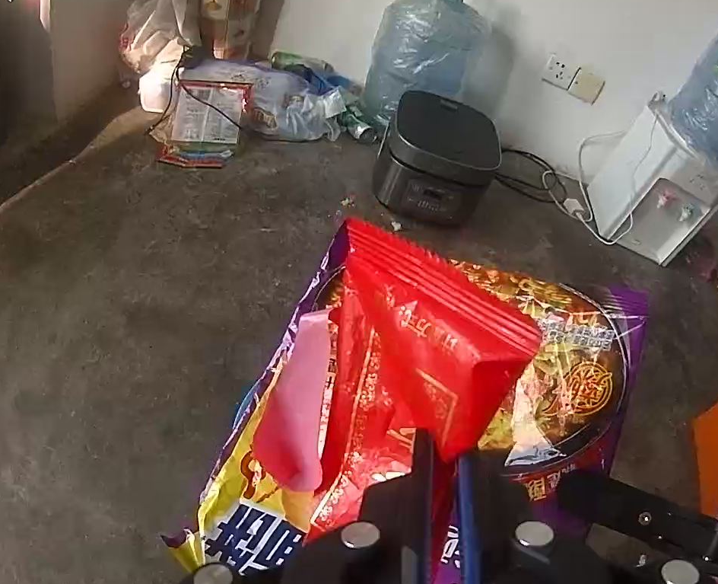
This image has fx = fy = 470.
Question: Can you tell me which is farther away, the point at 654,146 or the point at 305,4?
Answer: point at 305,4

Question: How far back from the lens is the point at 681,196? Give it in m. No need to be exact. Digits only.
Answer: 1.03

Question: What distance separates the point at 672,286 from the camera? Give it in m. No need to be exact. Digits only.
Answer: 1.16

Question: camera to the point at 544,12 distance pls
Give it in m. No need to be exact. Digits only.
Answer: 1.04

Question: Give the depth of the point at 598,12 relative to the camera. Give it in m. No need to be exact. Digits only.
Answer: 0.99

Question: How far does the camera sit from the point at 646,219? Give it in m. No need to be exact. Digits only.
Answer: 1.13

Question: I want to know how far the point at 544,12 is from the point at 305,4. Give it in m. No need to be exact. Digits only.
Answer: 0.68

